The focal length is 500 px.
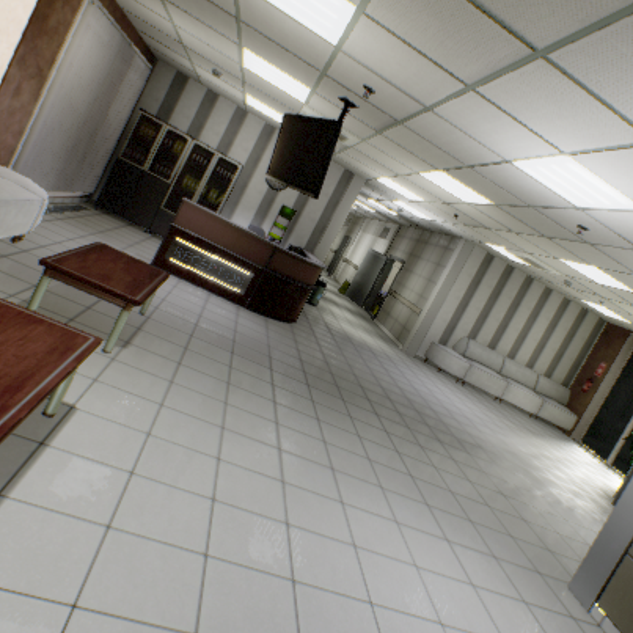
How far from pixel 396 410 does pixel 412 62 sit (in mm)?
4702

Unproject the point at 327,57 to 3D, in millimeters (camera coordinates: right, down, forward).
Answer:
(128, -2551, 4902)

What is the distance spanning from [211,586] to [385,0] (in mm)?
3579

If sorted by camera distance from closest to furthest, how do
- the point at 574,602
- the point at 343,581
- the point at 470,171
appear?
1. the point at 343,581
2. the point at 574,602
3. the point at 470,171

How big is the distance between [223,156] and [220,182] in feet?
2.47

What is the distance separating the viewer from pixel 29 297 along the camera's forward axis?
15.9 ft

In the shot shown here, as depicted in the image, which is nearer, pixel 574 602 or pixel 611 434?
pixel 574 602

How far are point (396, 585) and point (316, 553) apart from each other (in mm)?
570

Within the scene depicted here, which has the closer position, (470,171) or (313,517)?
(313,517)

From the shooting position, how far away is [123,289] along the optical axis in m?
4.48

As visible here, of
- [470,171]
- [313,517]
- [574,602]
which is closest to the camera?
[313,517]

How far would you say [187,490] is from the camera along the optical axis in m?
3.18

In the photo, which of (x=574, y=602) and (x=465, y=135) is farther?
(x=465, y=135)

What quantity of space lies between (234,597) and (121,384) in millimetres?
2086

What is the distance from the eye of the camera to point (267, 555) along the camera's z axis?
294cm

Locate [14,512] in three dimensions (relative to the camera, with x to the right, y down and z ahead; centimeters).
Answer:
(-133, 88, 246)

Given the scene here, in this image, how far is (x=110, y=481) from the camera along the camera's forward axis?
9.69ft

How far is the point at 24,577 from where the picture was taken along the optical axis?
7.13 feet

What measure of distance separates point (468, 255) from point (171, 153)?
7267 millimetres

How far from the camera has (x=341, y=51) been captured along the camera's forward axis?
4.56 m

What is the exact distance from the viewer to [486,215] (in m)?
8.17

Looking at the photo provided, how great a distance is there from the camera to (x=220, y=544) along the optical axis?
9.37ft

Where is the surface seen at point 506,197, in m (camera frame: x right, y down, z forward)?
(2.51, -1.57, 6.30)
